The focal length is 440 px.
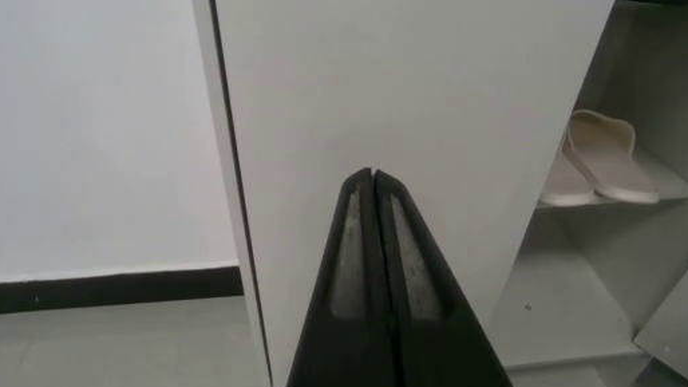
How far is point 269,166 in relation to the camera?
26.7 centimetres

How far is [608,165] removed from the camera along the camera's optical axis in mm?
456

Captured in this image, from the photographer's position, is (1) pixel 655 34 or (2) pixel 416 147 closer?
(2) pixel 416 147

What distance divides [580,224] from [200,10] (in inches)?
24.58

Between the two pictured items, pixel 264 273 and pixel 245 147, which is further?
pixel 264 273

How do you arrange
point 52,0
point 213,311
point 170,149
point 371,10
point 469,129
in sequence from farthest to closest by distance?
point 213,311 → point 170,149 → point 52,0 → point 469,129 → point 371,10

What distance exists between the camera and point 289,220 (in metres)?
0.296

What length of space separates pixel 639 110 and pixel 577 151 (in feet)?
0.427

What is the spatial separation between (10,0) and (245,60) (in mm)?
371

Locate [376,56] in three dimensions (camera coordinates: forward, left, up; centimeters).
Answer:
(23.7, -1.7, 7.3)

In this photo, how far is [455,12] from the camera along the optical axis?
0.754 ft

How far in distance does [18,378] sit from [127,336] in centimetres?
14.9

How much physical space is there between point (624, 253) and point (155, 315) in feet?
2.217

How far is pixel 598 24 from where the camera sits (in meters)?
0.250

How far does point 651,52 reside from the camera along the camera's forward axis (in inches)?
20.17

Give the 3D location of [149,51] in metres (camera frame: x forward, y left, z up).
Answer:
(0.475, 0.211, 0.154)

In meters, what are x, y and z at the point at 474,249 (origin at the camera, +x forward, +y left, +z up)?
(0.351, -0.104, -0.045)

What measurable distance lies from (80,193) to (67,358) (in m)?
0.253

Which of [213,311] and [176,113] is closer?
[176,113]

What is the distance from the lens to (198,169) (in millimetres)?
572

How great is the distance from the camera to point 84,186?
56.8 cm

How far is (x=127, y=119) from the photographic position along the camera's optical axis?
519mm

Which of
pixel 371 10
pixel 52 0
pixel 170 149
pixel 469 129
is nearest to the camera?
pixel 371 10
